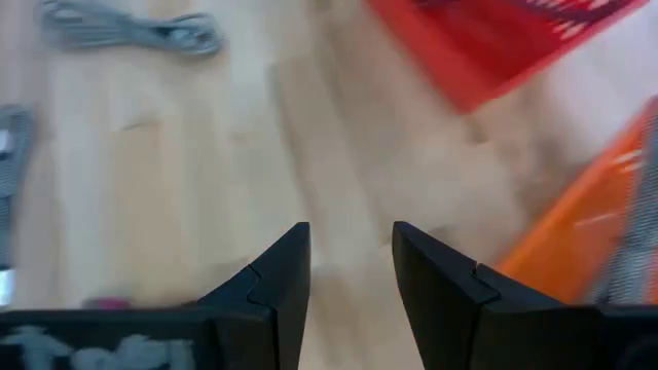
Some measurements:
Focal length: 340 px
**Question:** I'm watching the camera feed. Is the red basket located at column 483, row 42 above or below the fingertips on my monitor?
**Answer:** above

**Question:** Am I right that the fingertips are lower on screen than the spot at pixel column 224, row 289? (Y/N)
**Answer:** N

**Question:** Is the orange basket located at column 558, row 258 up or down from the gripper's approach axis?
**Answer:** down

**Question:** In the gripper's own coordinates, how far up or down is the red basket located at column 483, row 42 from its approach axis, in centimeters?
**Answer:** up: 6.6 cm

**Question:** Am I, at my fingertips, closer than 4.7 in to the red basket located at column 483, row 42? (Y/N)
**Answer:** N

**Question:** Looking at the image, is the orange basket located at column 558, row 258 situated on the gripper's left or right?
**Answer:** right

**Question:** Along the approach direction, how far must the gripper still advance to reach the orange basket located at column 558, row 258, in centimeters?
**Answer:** 5.9 cm

